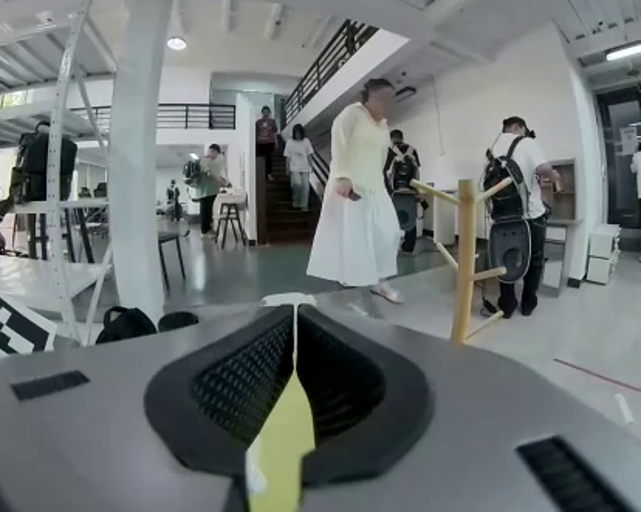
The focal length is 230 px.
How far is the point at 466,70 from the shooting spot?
2.342 metres

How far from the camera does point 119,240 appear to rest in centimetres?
106.6

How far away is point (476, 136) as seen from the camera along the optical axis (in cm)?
262.3

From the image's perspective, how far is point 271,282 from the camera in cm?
206.9

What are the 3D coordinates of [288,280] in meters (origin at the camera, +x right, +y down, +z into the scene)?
(-0.282, 0.226, 2.122)

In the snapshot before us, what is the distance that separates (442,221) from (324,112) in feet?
9.791

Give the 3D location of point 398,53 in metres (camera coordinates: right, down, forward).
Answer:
(0.978, -2.273, 1.998)

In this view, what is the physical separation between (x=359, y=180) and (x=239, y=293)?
1.256 metres

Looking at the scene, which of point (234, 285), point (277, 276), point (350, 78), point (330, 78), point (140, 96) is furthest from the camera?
point (330, 78)

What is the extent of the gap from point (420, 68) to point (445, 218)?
90.79 inches

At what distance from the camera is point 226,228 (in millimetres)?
3289

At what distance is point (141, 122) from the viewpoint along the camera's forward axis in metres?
0.949

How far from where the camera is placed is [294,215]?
3786 mm

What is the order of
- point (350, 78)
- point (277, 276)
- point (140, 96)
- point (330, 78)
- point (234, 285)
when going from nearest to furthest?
point (140, 96)
point (234, 285)
point (277, 276)
point (350, 78)
point (330, 78)

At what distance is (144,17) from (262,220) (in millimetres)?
2744

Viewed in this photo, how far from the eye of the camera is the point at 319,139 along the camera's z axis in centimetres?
497.9

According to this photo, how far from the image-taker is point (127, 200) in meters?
1.033

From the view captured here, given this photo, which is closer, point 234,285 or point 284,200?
point 234,285

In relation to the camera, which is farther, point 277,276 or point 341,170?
point 277,276

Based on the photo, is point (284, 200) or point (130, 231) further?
point (284, 200)

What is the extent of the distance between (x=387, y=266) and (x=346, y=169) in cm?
73.1

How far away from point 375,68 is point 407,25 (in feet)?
3.021

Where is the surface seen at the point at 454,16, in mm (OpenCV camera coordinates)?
(1407, -2210, 1358)
